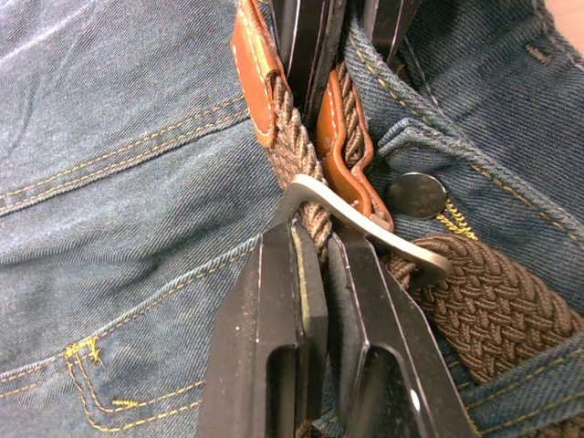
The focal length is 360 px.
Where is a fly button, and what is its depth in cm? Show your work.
Position in the image: (416, 195)
Edge pixels: (387, 187), (445, 202)
Size in the image = sqrt((445 - 387)**2 + (202 - 187)**2) = 60 px
Actual size ~ 1.5 cm
Distance from the camera = focal length * actual size / size in the image = 360 * 1.5 / 60 = 9.0 cm
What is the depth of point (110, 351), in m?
0.119
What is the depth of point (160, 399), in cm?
11.0
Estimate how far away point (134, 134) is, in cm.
13.8
